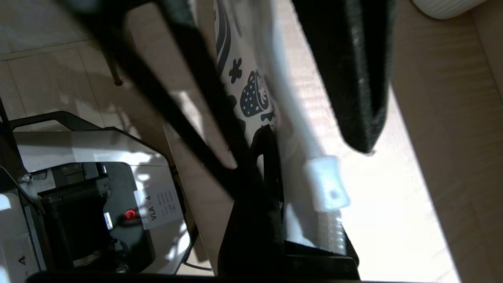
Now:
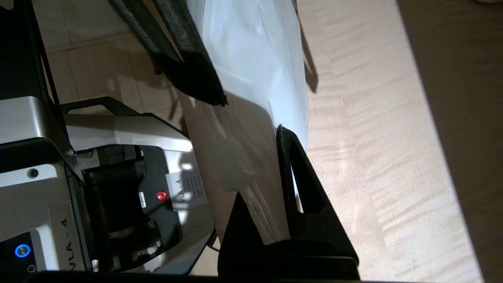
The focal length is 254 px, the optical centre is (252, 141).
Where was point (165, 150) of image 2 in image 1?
[131, 165]
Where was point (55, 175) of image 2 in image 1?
[8, 206]
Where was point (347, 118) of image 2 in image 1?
[331, 128]
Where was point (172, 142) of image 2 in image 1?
[139, 156]
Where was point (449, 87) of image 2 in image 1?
[415, 95]
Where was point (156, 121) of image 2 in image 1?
[119, 135]
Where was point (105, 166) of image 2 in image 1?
[62, 187]
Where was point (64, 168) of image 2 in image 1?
[19, 197]
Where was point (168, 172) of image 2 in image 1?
[136, 188]
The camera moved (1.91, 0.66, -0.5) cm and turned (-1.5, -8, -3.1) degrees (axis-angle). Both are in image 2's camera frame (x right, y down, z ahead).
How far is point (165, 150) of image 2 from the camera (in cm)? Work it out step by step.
Match in image 1: (131, 165)
Lens distortion: small
Corrected for the turn = (131, 165) rotated by (1.5, 8, 3.1) degrees = (171, 152)
Parallax in x = 171 - 165 = 6 px, too small to triangulate
Estimated depth: about 68.6 cm
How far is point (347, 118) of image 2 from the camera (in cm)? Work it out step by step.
Match in image 1: (331, 128)
Lens distortion: small
Corrected for the turn = (331, 128) rotated by (1.5, 8, 3.1) degrees = (373, 126)
Parallax in x = 373 - 347 = 26 px
Pixels from centre = 373 - 252 = 121 px
Depth = (focal length * move right - pixels from centre * move ahead) / parallax = (254 * 1.91 - 121 * (-0.5)) / 26 = (485.14 - (-60.5)) / 26 = 545.64 / 26 = 21.0 cm
